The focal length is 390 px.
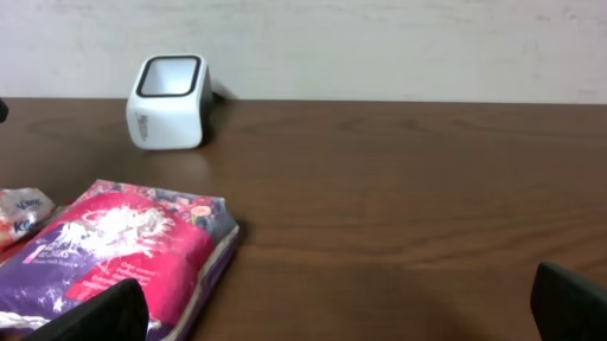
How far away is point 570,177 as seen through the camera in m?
0.410

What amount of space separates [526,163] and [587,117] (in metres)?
0.189

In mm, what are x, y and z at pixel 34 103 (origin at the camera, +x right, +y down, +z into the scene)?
(-420, -106, 626)

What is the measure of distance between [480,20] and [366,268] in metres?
0.400

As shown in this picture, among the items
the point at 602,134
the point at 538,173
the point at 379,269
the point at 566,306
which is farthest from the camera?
the point at 602,134

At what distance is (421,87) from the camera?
574 mm

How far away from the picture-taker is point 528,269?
0.998 feet

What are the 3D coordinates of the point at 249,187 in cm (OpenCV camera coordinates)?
(-5.7, 1.8, 41.6)

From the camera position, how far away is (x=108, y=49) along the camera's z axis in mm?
593

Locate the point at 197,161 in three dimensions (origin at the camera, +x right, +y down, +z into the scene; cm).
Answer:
(-12.5, -1.1, 46.5)

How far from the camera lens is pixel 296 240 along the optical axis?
0.346 metres

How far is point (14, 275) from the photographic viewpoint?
257mm

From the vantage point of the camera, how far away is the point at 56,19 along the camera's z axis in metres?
0.577

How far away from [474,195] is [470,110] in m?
0.217

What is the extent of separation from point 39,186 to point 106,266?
25.2cm

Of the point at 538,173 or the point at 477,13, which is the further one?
the point at 477,13

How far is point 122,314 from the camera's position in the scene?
0.292 ft

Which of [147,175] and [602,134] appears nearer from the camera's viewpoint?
[147,175]

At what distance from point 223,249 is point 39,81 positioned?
20.74 inches

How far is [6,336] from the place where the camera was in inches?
11.05

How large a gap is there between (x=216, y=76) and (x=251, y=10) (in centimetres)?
11.7

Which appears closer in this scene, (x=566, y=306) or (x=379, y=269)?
(x=566, y=306)

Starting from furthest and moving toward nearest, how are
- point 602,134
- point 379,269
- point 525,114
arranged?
point 525,114
point 602,134
point 379,269
